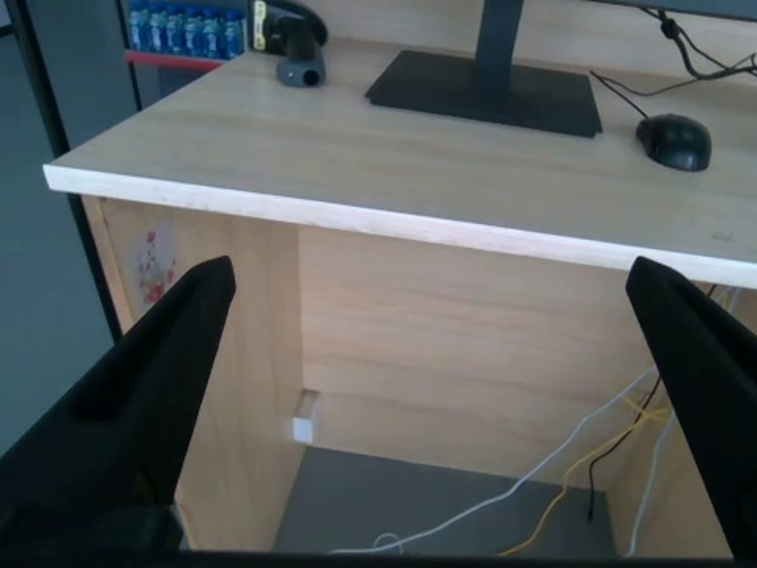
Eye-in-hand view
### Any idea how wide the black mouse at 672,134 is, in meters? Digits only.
0.066

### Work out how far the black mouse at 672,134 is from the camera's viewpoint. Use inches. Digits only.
18.0

